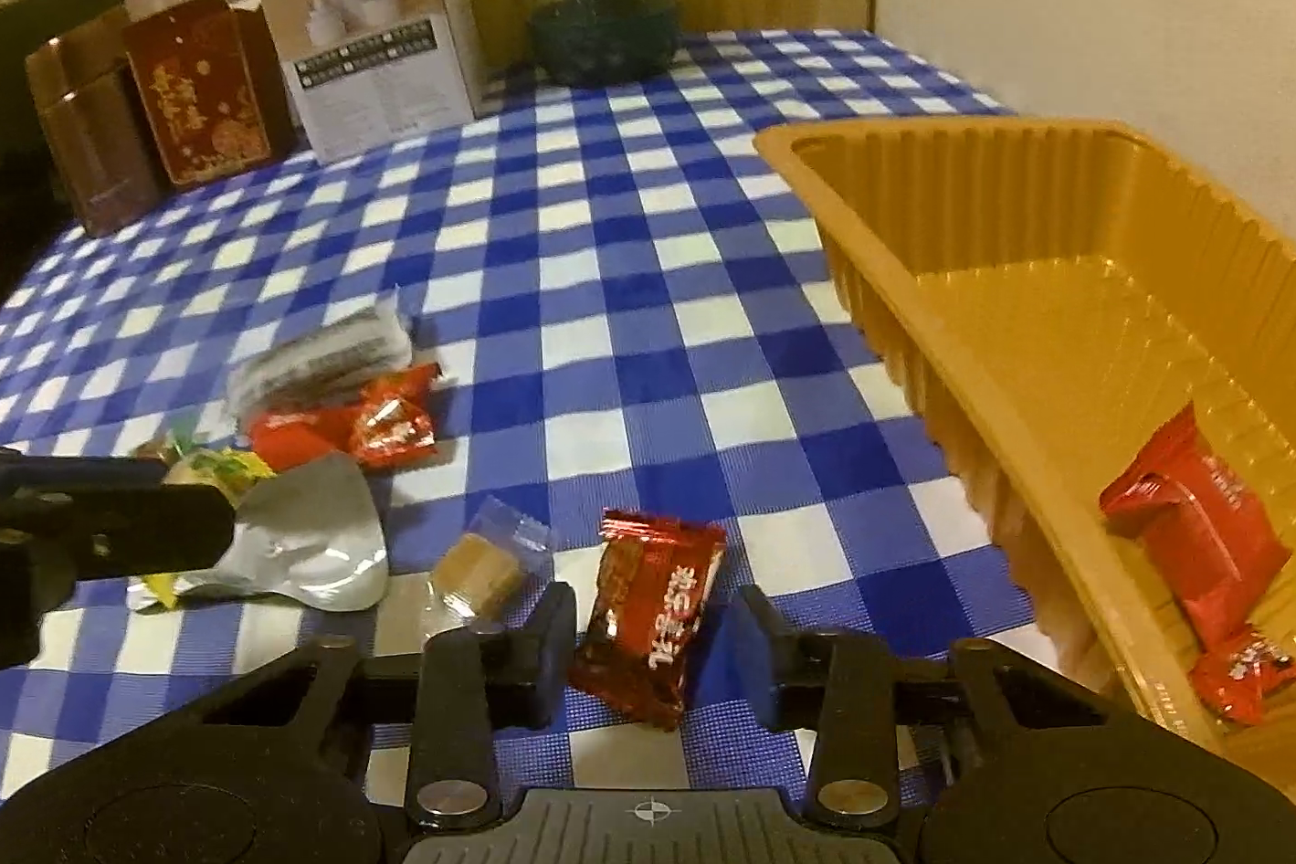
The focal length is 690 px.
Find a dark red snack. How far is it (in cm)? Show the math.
Location: (649, 614)
Edges: (593, 606), (698, 629)
Size in the image = √((698 − 593)² + (629 − 606)²) = 107 px
True size ≈ 2.7 cm
Depth = focal length × true size ÷ size in the image = 690 × 2.7 ÷ 107 = 17.4 cm
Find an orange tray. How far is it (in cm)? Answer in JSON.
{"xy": [1065, 207], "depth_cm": 26.5}
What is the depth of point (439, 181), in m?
0.395
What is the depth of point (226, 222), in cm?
41.3
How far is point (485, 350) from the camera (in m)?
0.267
